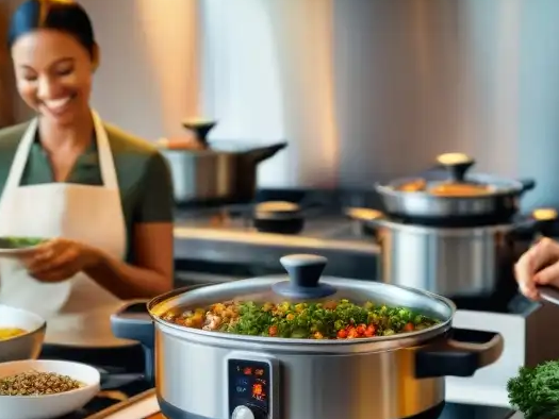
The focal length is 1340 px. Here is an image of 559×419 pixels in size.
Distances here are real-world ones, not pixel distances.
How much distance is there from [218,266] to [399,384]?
7.12 feet

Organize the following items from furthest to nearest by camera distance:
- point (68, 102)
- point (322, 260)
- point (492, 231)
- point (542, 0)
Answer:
point (542, 0) > point (492, 231) > point (68, 102) > point (322, 260)

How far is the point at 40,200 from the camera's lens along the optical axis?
2.66 meters

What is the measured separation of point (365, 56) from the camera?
413 cm

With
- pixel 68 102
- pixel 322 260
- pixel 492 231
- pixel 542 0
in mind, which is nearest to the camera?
pixel 322 260

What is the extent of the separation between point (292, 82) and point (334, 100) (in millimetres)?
156

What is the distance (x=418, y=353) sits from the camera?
1.62 metres

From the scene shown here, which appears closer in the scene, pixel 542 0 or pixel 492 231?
pixel 492 231

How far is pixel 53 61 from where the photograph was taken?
250 cm

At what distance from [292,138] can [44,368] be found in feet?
7.89

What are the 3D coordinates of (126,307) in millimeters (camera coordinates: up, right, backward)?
(-142, -220, -1952)

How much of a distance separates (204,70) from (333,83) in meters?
0.46

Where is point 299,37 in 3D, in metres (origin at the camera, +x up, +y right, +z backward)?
(0.54, 0.06, -4.22)

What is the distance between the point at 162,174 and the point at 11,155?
0.30 m

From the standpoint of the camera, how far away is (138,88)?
4480mm

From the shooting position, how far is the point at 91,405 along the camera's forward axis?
6.30 feet

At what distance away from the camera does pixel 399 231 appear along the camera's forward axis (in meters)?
3.28

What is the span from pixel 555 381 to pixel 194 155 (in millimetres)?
2327

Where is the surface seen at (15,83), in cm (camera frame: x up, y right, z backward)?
(43, -90, -465)

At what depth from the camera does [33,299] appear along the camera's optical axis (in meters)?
2.67

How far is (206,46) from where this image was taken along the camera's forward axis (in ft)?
14.4

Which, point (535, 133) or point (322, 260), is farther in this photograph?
point (535, 133)

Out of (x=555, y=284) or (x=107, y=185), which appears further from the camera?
(x=107, y=185)
